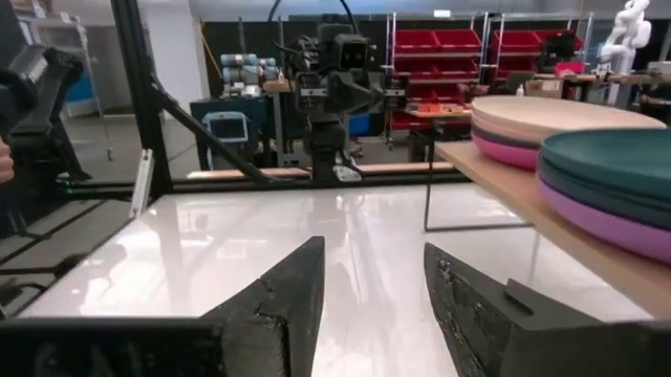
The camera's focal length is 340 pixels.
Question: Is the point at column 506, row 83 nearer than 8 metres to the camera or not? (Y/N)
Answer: Y

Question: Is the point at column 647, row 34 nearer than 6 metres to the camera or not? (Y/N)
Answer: Y

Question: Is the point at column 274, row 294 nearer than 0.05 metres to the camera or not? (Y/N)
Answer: N

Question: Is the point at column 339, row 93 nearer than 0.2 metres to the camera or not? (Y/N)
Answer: N

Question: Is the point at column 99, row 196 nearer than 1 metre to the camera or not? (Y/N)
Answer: Y

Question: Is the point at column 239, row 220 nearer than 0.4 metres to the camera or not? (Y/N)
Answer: N

